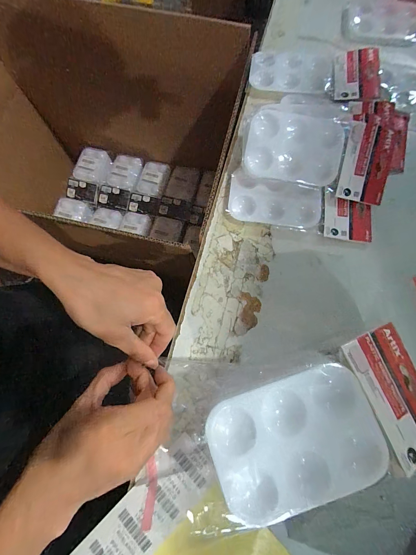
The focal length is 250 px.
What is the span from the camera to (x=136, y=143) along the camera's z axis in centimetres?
78.5

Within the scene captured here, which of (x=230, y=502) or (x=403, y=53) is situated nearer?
(x=230, y=502)

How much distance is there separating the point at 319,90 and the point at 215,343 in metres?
0.400

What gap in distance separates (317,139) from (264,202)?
10.4 cm

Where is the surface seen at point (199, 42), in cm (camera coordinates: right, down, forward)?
(-1.7, -45.3, 48.3)

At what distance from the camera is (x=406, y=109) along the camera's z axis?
1.245ft

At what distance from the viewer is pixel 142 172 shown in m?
0.816

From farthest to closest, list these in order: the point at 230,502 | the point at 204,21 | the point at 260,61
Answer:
the point at 204,21 → the point at 260,61 → the point at 230,502

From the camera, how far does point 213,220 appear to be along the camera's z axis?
35.0cm

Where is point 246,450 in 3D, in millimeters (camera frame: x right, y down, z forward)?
(29, 128, 185)

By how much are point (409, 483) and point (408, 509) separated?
0.082 feet

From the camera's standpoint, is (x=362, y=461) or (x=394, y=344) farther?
(x=394, y=344)

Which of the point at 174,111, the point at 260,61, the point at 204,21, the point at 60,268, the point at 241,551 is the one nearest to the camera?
the point at 60,268

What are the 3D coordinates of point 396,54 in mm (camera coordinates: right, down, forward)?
(297, -351, 394)

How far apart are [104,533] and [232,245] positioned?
1.156ft

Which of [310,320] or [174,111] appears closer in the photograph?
[310,320]

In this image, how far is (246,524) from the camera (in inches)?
6.93

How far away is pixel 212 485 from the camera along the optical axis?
0.270 meters

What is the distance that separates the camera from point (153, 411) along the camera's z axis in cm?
18.8

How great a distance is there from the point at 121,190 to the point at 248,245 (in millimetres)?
622

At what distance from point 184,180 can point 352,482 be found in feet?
2.600

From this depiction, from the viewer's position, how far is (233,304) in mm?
322

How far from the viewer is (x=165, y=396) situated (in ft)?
0.646
